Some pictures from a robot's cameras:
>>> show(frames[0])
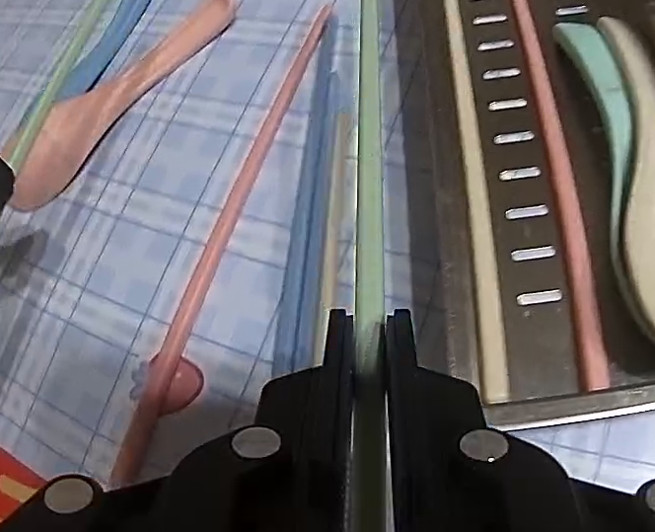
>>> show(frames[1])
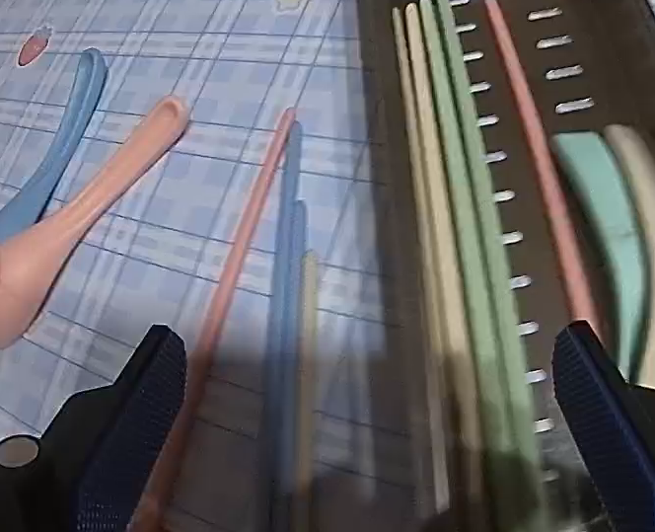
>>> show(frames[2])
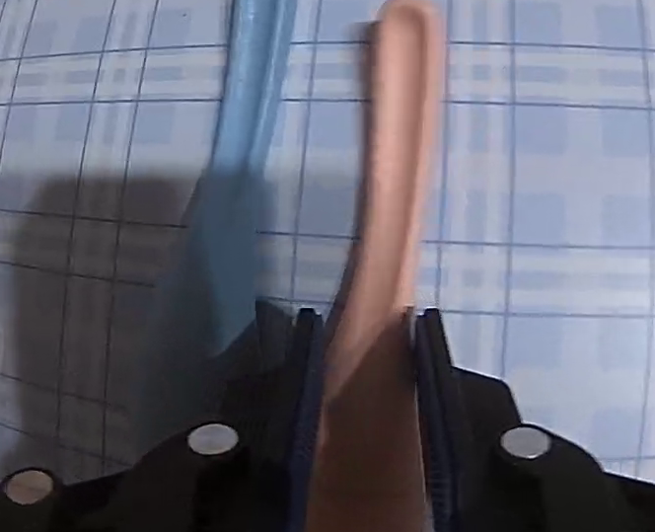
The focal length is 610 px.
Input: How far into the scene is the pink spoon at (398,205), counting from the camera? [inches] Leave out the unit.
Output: 5.5
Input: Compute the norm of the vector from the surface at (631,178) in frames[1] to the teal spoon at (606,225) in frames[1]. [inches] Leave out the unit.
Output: 0.7
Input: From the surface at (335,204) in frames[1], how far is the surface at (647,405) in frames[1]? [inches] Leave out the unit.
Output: 6.1
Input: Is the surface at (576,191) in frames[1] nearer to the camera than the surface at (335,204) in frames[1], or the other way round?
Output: surface at (576,191) in frames[1]
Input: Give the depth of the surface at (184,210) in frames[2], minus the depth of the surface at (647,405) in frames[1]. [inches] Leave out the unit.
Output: 2.9
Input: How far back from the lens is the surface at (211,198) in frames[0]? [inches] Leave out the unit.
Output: 9.6
